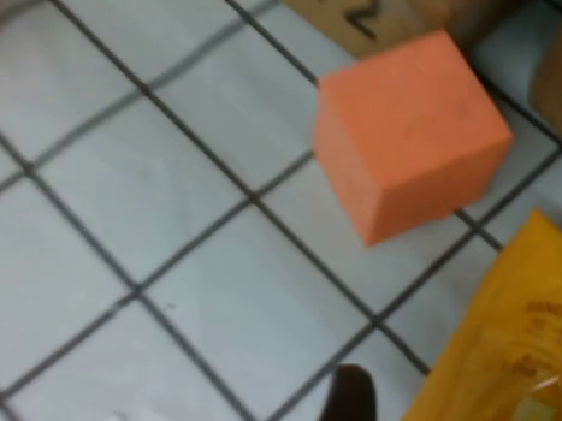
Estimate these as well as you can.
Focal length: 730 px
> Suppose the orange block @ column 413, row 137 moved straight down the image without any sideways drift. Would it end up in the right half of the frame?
Yes.
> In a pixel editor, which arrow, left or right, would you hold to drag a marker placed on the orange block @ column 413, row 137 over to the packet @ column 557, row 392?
Right.
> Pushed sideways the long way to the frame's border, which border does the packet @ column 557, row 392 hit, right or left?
Left.
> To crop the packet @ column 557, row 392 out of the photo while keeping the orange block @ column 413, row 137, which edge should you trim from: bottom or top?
Bottom.
